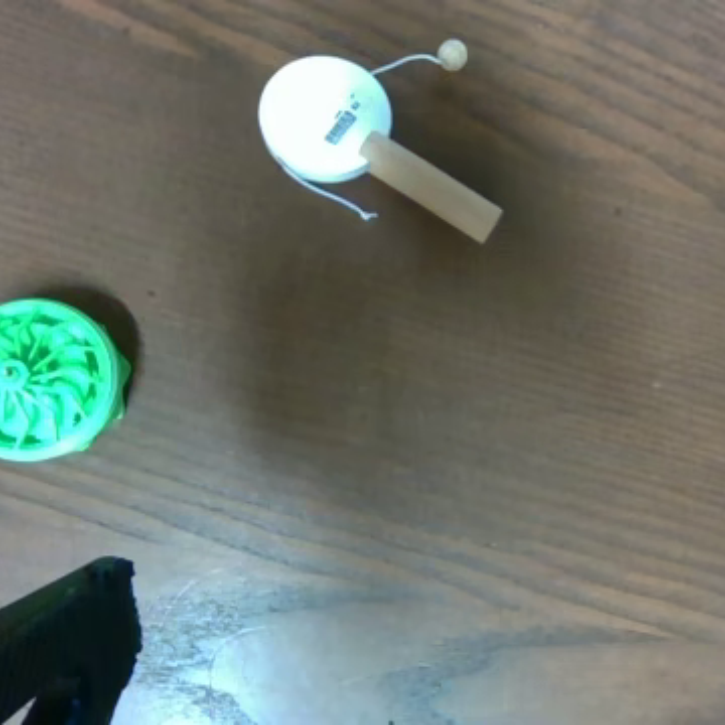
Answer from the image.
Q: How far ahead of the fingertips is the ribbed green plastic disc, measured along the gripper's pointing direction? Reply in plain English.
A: It's 11.4 cm.
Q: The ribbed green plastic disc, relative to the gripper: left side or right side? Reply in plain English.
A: Left, as far as I can tell.
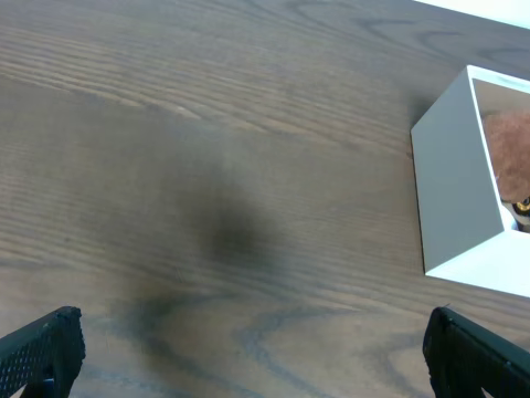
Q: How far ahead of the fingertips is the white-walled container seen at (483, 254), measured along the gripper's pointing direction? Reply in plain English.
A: It's 16.9 cm.
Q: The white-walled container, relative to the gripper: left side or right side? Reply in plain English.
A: Right, as far as I can tell.
